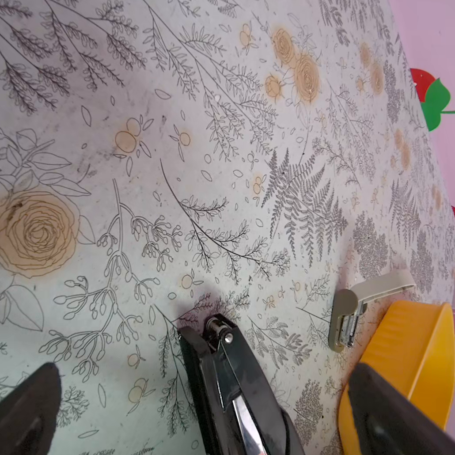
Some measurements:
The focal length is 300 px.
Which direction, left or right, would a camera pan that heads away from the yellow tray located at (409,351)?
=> Left.
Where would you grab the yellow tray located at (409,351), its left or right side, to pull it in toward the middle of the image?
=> Left.
